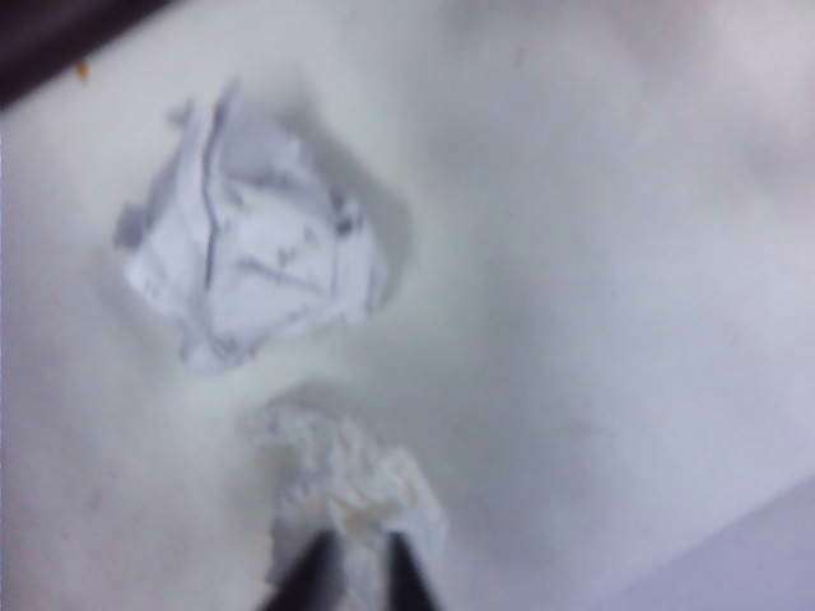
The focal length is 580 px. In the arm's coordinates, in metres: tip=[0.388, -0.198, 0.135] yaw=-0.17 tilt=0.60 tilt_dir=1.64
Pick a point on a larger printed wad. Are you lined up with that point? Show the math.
Larger printed wad: at (250, 262)
Going straight down, the gripper lands at: (403, 487)
Gap right in the image ~ -0.026 m
Gap up in the image ~ 0.047 m
Image right, in the arm's axes = (cos(yaw), sin(yaw)) = (cos(-0.17), sin(-0.17)) = (0.986, -0.169)
Image up, in the arm's axes = (-sin(yaw), cos(yaw)) = (0.169, 0.986)
Move = gap right * image right + gap up * image up = -0.026 * (0.986, -0.169) + 0.047 * (0.169, 0.986) = (-0.018, 0.051) m
Goal = tip + move = (0.388, -0.198) + (-0.018, 0.051) = (0.370, -0.147) m
Distance to move = sqrt((-0.018)**2 + 0.051**2) = 0.054 m
Lined up (within 0.02 m)? 0.054 >= 0.02, so no
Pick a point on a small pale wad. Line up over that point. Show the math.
Small pale wad: at (364, 489)
Going straight down, the gripper lands at: (403, 487)
Gap right in the image ~ -0.008 m
Gap up in the image ~ 0.000 m
Image right, in the arm's axes = (cos(yaw), sin(yaw)) = (cos(-0.17), sin(-0.17)) = (0.986, -0.169)
Image up, in the arm's axes = (-sin(yaw), cos(yaw)) = (0.169, 0.986)
Move = gap right * image right + gap up * image up = -0.008 * (0.986, -0.169) + 0.000 * (0.169, 0.986) = (-0.008, 0.001) m
Goal = tip + move = (0.388, -0.198) + (-0.008, 0.001) = (0.380, -0.197) m
Distance to move = sqrt((-0.008)**2 + 0.001**2) = 0.008 m
Lined up already (within 0.02 m)? 0.008 < 0.02, so yes
